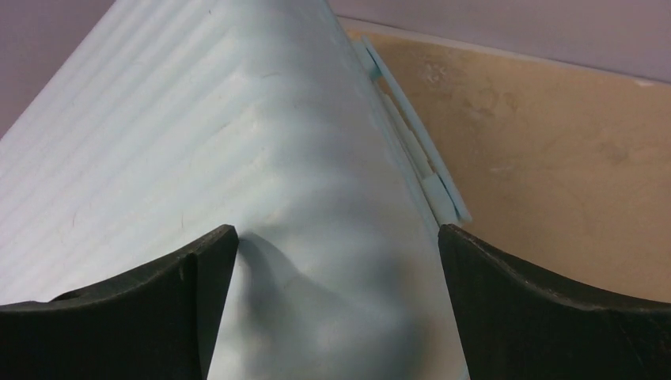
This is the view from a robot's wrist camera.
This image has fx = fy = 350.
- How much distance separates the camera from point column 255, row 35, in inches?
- 7.4 in
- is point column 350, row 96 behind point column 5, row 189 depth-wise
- no
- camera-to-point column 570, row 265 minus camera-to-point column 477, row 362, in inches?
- 7.2 in
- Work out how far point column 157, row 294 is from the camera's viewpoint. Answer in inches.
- 3.3 in
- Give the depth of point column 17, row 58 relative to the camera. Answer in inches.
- 21.1 in
